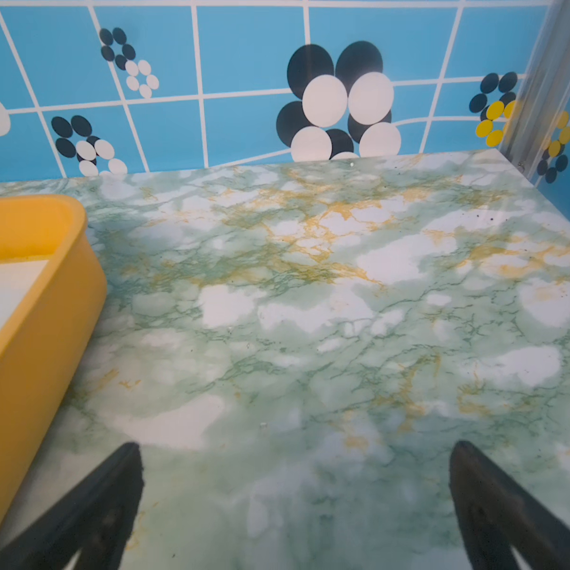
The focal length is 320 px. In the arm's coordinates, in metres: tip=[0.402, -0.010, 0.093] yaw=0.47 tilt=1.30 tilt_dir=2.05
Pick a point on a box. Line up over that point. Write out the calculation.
Box: pixel (11, 375)
Where the gripper would land: (293, 529)
Offset right in the picture ~ -0.126 m
Offset up in the picture ~ 0.041 m
Picture right, in the arm's axes = (cos(yaw), sin(yaw)) = (cos(0.47), sin(0.47)) = (0.892, 0.453)
Picture up, in the arm's axes = (-sin(yaw), cos(yaw)) = (-0.453, 0.892)
Move = offset right * picture right + offset up * picture up = -0.126 * (0.892, 0.453) + 0.041 * (-0.453, 0.892) = (-0.131, -0.021) m
Goal = tip + move = (0.402, -0.010) + (-0.131, -0.021) = (0.271, -0.031) m
Distance to move = sqrt((-0.131)**2 + (-0.021)**2) = 0.133 m
Lined up already (within 0.02 m)? 0.133 >= 0.02, so no
